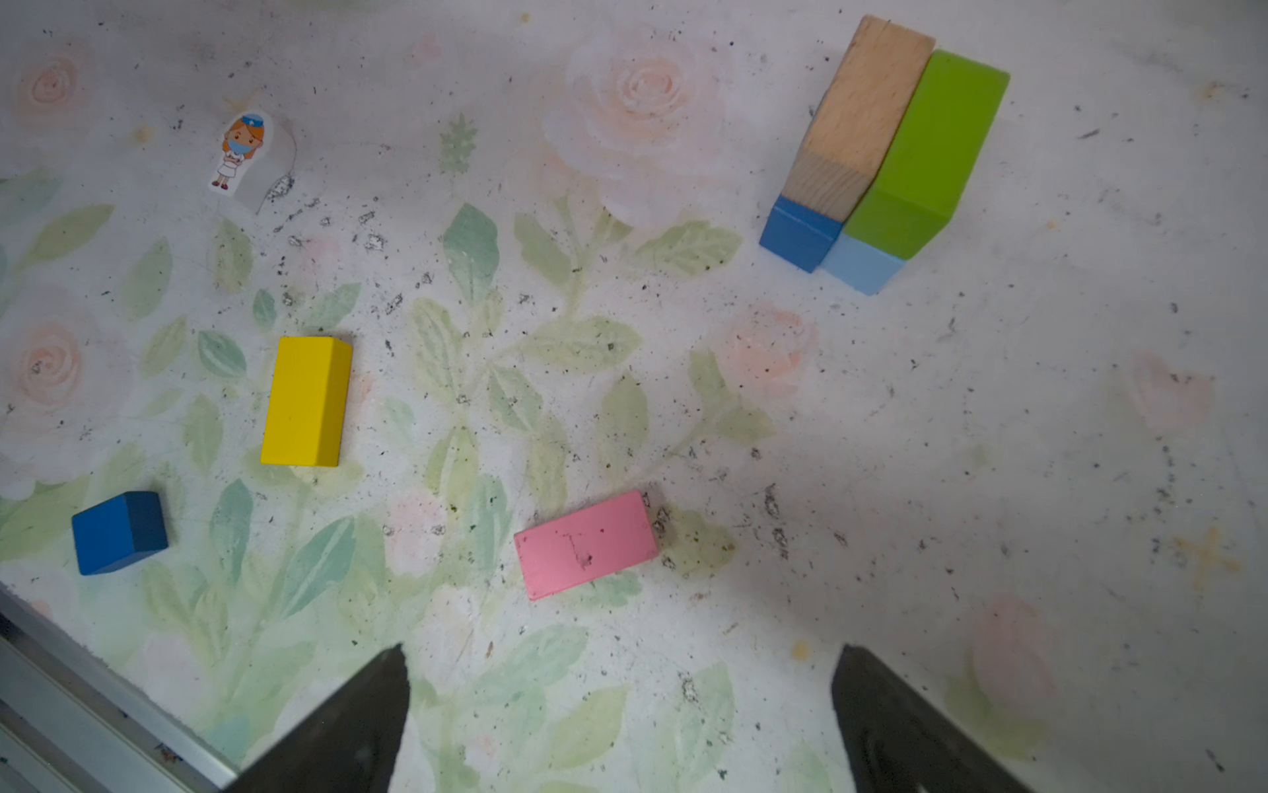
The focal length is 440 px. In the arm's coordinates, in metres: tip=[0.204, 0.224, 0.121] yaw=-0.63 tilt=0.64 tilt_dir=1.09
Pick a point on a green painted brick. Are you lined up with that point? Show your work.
Green painted brick: pixel (932, 137)
Spot straight below the gripper: (644, 576)
Offset right in the image ≈ 0.110 m
Offset up in the image ≈ 0.155 m
Image right, in the arm's axes = (cos(yaw), sin(yaw)) = (cos(-0.63), sin(-0.63)) = (0.808, -0.589)
Image up, in the arm's axes = (-sin(yaw), cos(yaw)) = (0.589, 0.808)
Move = offset right · image right + offset up · image up = 0.110 · (0.808, -0.589) + 0.155 · (0.589, 0.808) = (0.180, 0.060) m
Target = tip + move = (0.204, 0.224) + (0.180, 0.060) = (0.384, 0.284) m
Distance to move = √(0.180² + 0.060²) = 0.190 m
Lined up (within 0.02 m)? 0.190 ≥ 0.02, so no
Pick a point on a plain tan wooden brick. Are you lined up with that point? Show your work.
Plain tan wooden brick: pixel (860, 104)
Spot straight below the gripper: (644, 576)
Offset right in the image ≈ 0.086 m
Offset up in the image ≈ 0.169 m
Image right, in the arm's axes = (cos(yaw), sin(yaw)) = (cos(-0.63), sin(-0.63)) = (0.808, -0.589)
Image up, in the arm's axes = (-sin(yaw), cos(yaw)) = (0.589, 0.808)
Move = offset right · image right + offset up · image up = 0.086 · (0.808, -0.589) + 0.169 · (0.589, 0.808) = (0.169, 0.086) m
Target = tip + move = (0.204, 0.224) + (0.169, 0.086) = (0.373, 0.310) m
Distance to move = √(0.169² + 0.086²) = 0.190 m
Lined up (within 0.02 m)? 0.190 ≥ 0.02, so no
